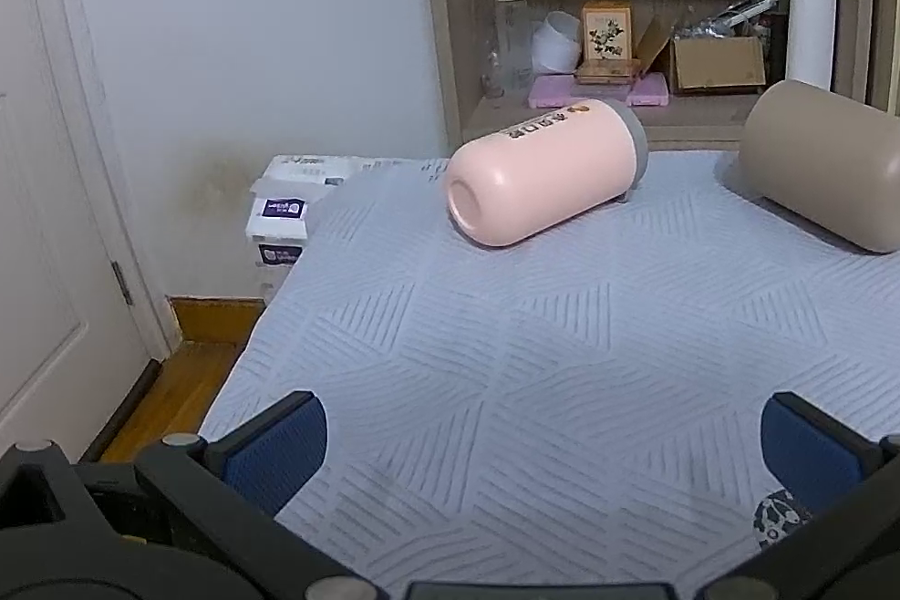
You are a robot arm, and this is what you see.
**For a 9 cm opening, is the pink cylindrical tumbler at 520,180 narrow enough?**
yes

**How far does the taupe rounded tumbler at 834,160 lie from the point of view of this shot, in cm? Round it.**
33 cm

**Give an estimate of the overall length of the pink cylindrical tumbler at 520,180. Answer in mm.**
121 mm

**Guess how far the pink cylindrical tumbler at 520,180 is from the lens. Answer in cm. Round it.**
35 cm

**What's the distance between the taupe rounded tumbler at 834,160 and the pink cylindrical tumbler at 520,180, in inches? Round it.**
7 in

